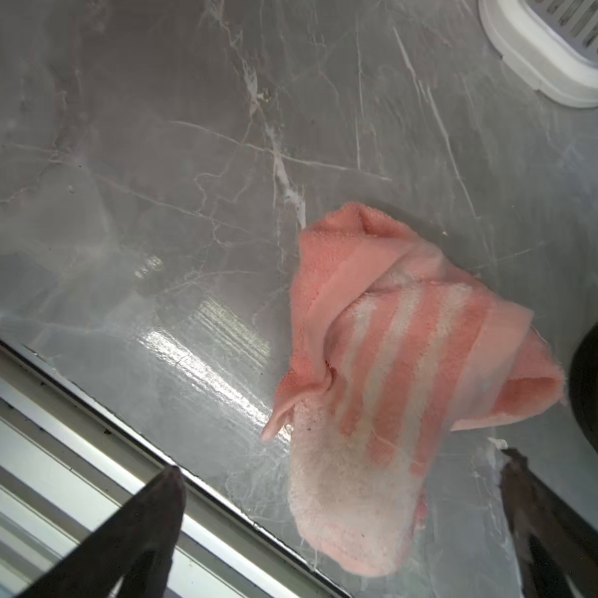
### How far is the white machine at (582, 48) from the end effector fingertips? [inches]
The gap is 9.9in.

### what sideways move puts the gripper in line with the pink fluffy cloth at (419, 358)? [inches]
1.2in right.

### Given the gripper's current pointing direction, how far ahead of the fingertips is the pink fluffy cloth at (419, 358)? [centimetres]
5.6cm or so.

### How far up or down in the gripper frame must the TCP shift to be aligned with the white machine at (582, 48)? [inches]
Shift 4.7in up.

